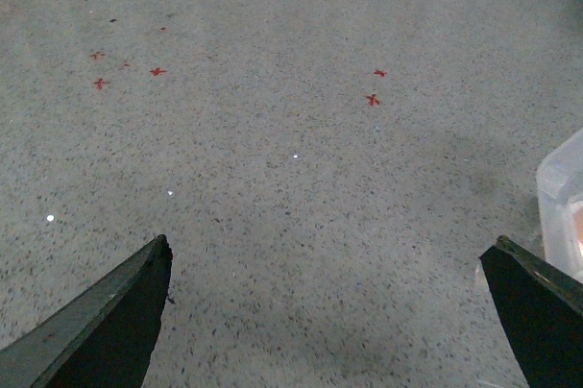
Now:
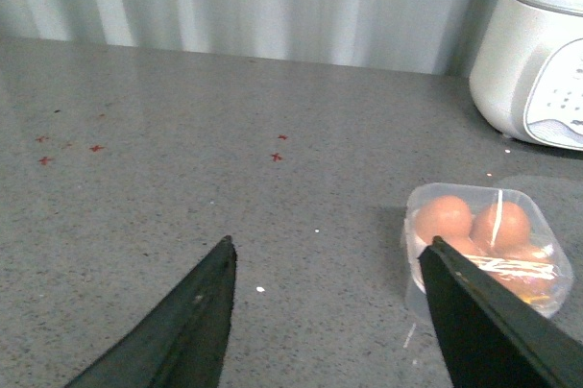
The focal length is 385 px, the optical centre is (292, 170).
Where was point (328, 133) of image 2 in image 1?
[438, 71]
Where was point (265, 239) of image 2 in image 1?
[363, 215]
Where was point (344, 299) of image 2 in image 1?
[468, 314]
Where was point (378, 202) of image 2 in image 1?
[508, 175]
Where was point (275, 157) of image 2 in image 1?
[371, 99]
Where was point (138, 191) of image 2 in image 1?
[207, 133]
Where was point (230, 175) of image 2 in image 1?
[316, 120]
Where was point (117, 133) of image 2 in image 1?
[181, 54]
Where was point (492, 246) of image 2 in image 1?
out of view
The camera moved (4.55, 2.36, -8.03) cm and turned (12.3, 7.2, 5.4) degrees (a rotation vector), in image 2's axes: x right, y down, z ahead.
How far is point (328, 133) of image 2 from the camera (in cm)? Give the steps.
Same point in image 1: (438, 71)
Lens distortion: small
With the camera's turn undone = (438, 71) rotated by (-12.3, -7.2, -5.4) degrees = (376, 148)
Disparity in x = 376 − 328 = 48 px
Pixels from centre = 376 − 292 = 84 px
Depth = (focal length × move right − pixels from centre × move ahead) / disparity = (385 × 4.55 − 84 × (-8.03)) / 48 = (1751.75 − (-674.52)) / 48 = 2426.27 / 48 = 50.5 cm
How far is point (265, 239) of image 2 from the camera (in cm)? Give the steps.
Same point in image 1: (363, 215)
Lens distortion: small
With the camera's turn undone = (363, 215) rotated by (-12.3, -7.2, -5.4) degrees = (324, 296)
Disparity in x = 324 − 265 = 59 px
Pixels from centre = 324 − 292 = 32 px
Depth = (focal length × move right − pixels from centre × move ahead) / disparity = (385 × 4.55 − 32 × (-8.03)) / 59 = (1751.75 − (-256.96)) / 59 = 2008.71 / 59 = 34.0 cm
